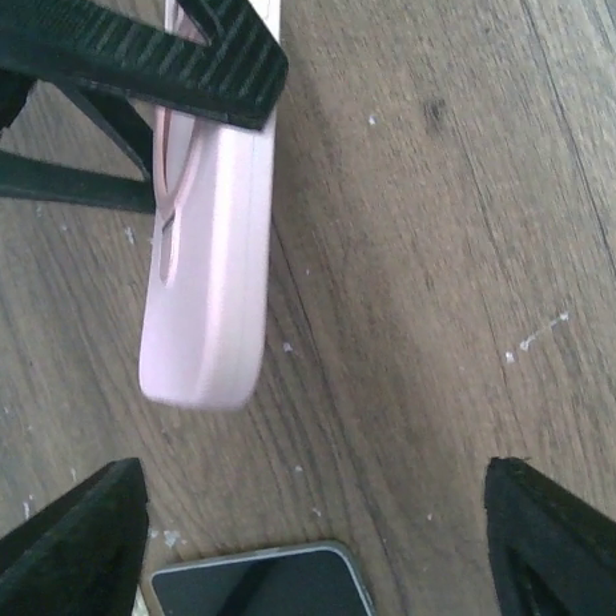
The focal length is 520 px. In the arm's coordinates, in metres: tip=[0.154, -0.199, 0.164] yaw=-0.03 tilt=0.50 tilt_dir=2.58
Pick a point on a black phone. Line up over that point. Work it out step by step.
Black phone: at (313, 579)
Where the gripper would land: (463, 317)
Gap right in the image ≈ -0.072 m
Gap up in the image ≈ -0.153 m
Image right, in the arm's axes = (cos(yaw), sin(yaw)) = (cos(-0.03), sin(-0.03)) = (1.000, -0.030)
Image up, in the arm's axes = (-sin(yaw), cos(yaw)) = (0.030, 1.000)
Move = gap right × image right + gap up × image up = -0.072 × (1.000, -0.030) + (-0.153) × (0.030, 1.000) = (-0.077, -0.151) m
Target = tip + move = (0.154, -0.199) + (-0.077, -0.151) = (0.077, -0.350) m
Distance to move = √((-0.077)² + (-0.151)²) = 0.169 m
Already lined up (within 0.02 m)? 0.169 ≥ 0.02, so no
